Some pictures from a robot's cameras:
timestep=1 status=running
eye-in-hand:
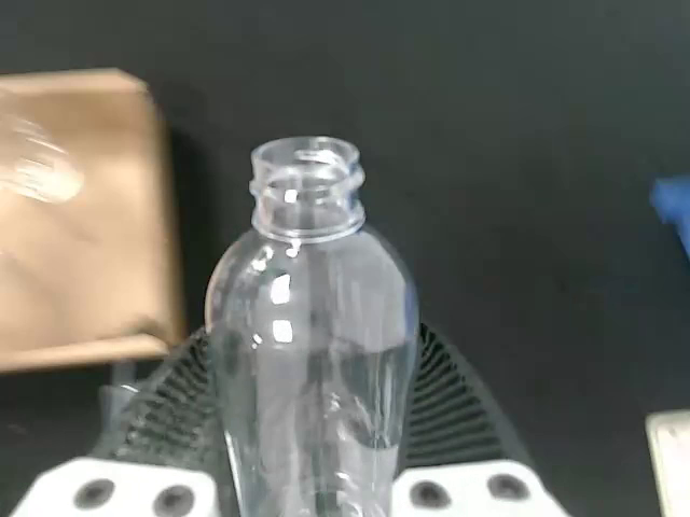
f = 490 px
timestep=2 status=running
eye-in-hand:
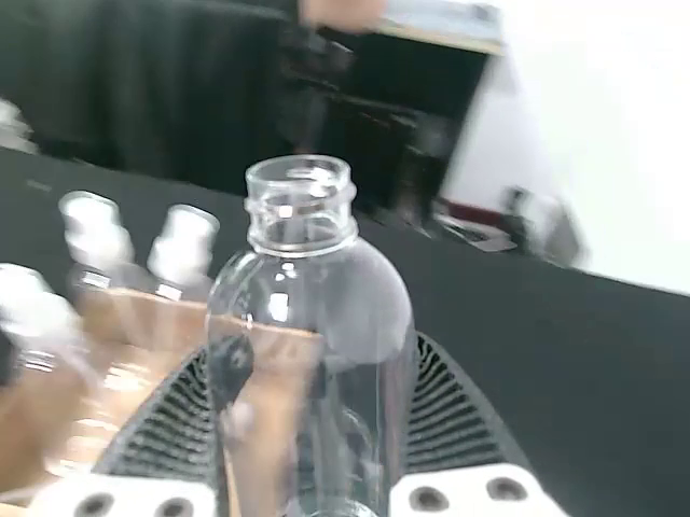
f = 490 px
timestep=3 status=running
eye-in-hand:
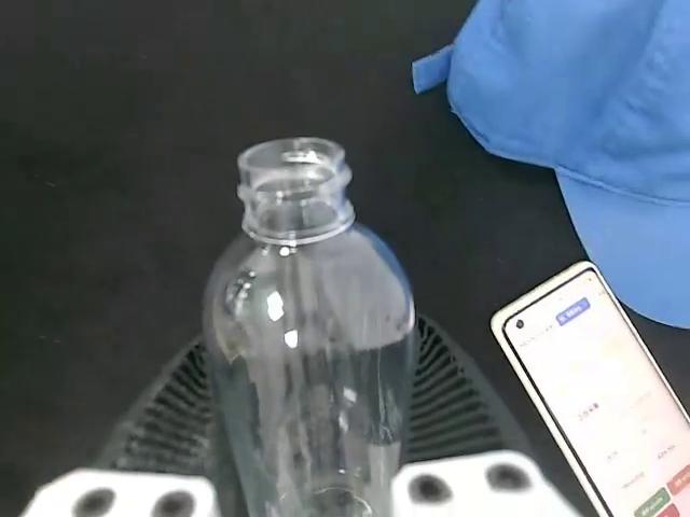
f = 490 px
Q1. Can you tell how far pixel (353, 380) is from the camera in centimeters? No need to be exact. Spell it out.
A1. eleven centimetres

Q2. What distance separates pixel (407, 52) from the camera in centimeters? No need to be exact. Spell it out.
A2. twenty-nine centimetres

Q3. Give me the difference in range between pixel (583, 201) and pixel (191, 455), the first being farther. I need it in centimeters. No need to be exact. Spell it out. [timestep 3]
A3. eighteen centimetres

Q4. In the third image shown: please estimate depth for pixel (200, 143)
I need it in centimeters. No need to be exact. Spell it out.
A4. twenty-five centimetres

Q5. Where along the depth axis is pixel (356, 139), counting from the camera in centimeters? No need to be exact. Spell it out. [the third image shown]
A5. twenty-seven centimetres

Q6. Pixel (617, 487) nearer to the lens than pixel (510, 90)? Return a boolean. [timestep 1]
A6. true

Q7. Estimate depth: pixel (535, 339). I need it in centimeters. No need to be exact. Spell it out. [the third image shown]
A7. twenty-six centimetres

